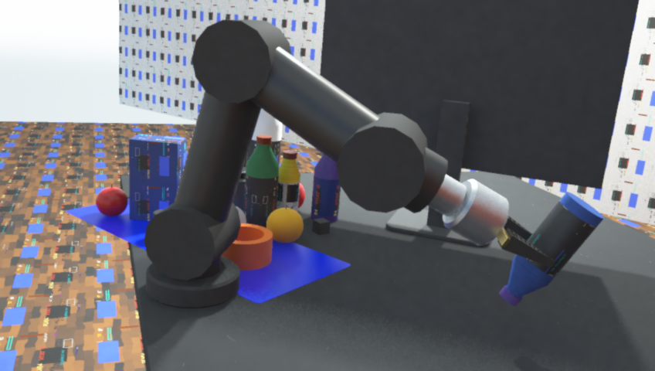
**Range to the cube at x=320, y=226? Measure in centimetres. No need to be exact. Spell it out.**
One hundred twenty-nine centimetres

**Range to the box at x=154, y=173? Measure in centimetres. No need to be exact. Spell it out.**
One hundred twenty-seven centimetres

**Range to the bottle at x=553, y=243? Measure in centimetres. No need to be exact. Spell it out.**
Eighty-six centimetres

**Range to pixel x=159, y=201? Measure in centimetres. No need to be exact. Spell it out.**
One hundred twenty-eight centimetres

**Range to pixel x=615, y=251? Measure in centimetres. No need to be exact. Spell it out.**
One hundred thirty-four centimetres

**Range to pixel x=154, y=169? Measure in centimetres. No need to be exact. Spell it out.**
One hundred twenty-six centimetres

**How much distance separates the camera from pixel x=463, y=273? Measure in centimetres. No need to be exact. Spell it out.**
One hundred sixteen centimetres

